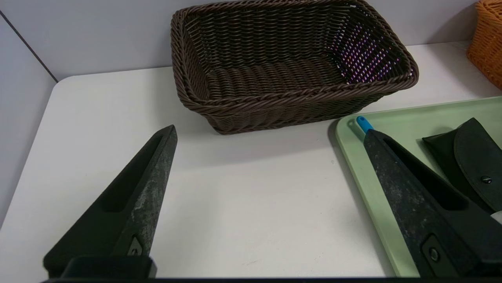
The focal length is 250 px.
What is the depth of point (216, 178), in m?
0.331
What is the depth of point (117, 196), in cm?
7.9
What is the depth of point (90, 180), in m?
0.326
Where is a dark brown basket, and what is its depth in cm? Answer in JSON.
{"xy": [284, 63], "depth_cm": 44.2}
